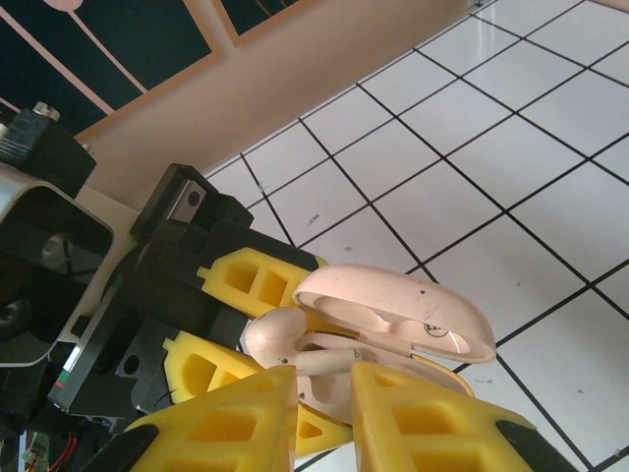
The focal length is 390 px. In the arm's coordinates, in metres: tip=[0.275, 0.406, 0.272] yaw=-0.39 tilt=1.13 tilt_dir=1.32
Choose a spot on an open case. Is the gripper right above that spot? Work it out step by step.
Open case: pixel (393, 315)
Going straight down, the gripper lands at: (331, 392)
Offset right in the picture ≈ 0.018 m
Offset up in the picture ≈ 0.014 m
Picture right, in the arm's axes = (cos(yaw), sin(yaw)) = (cos(-0.39), sin(-0.39)) = (0.925, -0.380)
Picture up, in the arm's axes = (-sin(yaw), cos(yaw)) = (0.380, 0.925)
Move = offset right × picture right + offset up × picture up = 0.018 × (0.925, -0.380) + 0.014 × (0.380, 0.925) = (0.022, 0.006) m
Goal = tip + move = (0.275, 0.406) + (0.022, 0.006) = (0.297, 0.412) m
Distance to move = √(0.022² + 0.006²) = 0.023 m
Lined up (within 0.02 m)? 0.023 ≥ 0.02, so no
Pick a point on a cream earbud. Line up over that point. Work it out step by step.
Cream earbud: pixel (280, 334)
Going straight down, the gripper lands at: (331, 392)
Offset right in the picture ≈ -0.011 m
Offset up in the picture ≈ 0.013 m
Picture right, in the arm's axes = (cos(yaw), sin(yaw)) = (cos(-0.39), sin(-0.39)) = (0.925, -0.380)
Picture up, in the arm's axes = (-sin(yaw), cos(yaw)) = (0.380, 0.925)
Move = offset right × picture right + offset up × picture up = -0.011 × (0.925, -0.380) + 0.013 × (0.380, 0.925) = (-0.005, 0.016) m
Goal = tip + move = (0.275, 0.406) + (-0.005, 0.016) = (0.270, 0.422) m
Distance to move = √((-0.005)² + 0.016²) = 0.017 m
Lined up already (within 0.02 m)? 0.017 < 0.02, so yes
